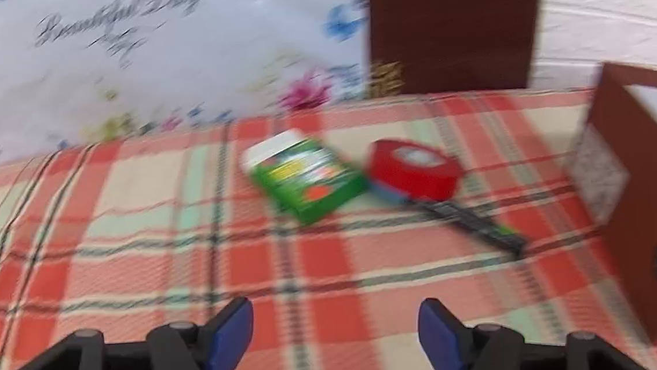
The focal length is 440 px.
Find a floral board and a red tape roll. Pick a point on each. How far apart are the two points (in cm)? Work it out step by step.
Floral board: pixel (143, 23), depth ≈ 33.0 cm
Red tape roll: pixel (412, 169), depth ≈ 27.3 cm
Gap across the image ≈ 25.6 cm
Depth gap = 33.0 − 27.3 = 5.7 cm
Straight-line distance = √(gap across the image² + depth gap²) = √(25.6² + 5.7²) = 26.2 cm
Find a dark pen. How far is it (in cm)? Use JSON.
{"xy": [473, 227], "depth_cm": 27.0}
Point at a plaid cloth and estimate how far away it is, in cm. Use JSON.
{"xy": [115, 250], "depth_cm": 26.5}
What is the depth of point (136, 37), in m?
0.34
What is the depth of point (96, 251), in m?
0.26
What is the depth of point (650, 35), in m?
0.44
